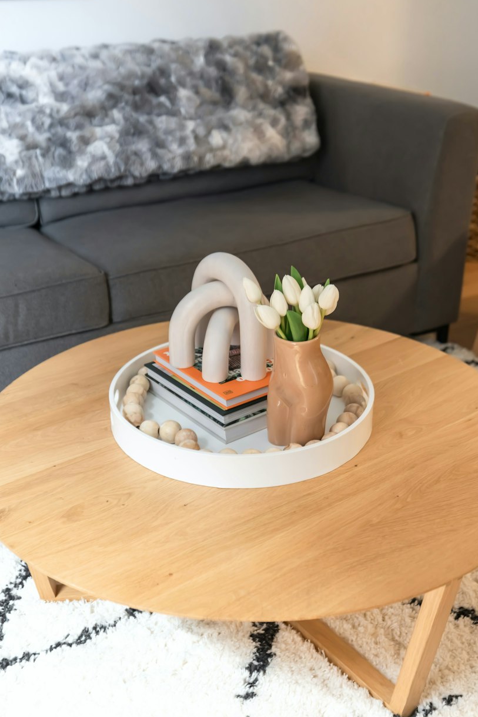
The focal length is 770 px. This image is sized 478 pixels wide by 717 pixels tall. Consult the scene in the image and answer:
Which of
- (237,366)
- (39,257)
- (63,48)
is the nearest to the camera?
(237,366)

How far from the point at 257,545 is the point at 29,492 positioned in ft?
1.18

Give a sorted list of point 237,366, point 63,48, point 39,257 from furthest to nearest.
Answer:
1. point 63,48
2. point 39,257
3. point 237,366

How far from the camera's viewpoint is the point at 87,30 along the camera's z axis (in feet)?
8.32

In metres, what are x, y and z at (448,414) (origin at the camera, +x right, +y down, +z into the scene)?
(0.36, 0.10, 1.33)

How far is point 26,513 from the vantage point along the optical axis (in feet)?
3.56

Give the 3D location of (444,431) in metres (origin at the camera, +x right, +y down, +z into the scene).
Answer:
(0.34, 0.12, 1.28)

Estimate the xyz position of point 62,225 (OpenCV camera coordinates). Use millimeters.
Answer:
(-520, -390, 2264)

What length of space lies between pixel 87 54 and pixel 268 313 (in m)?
1.56

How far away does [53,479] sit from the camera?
45.9 inches

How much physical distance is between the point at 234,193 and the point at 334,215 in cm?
44

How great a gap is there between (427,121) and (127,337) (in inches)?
46.8

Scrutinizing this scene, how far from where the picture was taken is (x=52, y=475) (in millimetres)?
1174

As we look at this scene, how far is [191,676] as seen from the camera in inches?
50.3

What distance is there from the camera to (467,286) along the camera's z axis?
9.88 feet

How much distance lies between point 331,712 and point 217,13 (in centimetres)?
236

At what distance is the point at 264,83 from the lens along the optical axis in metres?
2.57

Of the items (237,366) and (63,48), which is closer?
(237,366)

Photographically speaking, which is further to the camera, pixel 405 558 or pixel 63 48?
pixel 63 48

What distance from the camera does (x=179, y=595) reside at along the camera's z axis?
3.03 ft

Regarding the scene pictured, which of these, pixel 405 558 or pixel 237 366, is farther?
pixel 237 366

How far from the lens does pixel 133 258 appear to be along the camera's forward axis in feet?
6.53

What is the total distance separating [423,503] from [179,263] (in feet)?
3.64
